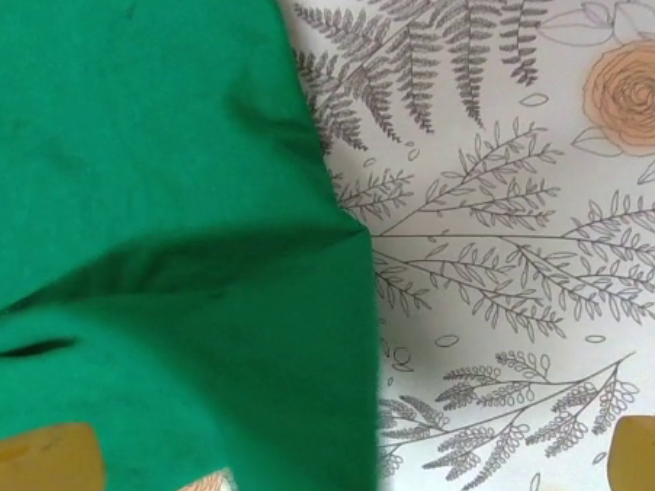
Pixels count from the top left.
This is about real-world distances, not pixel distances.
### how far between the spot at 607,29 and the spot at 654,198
2.4 inches

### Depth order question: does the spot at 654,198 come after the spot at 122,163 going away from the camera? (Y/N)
N

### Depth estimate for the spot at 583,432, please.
6.9 inches

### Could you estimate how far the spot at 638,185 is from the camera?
7.1 inches

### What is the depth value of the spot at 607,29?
7.5 inches

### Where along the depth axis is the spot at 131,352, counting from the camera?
8.5 inches

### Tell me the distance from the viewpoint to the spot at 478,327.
7.5 inches

